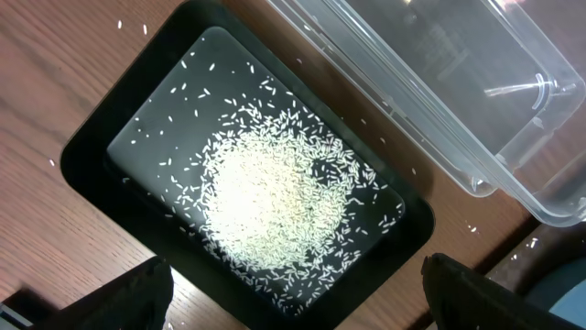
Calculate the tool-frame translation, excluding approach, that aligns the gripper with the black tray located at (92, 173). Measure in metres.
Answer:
left 0.176 and down 0.047
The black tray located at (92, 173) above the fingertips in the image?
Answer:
yes
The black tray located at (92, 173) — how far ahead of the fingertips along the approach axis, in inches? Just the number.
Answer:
6.2
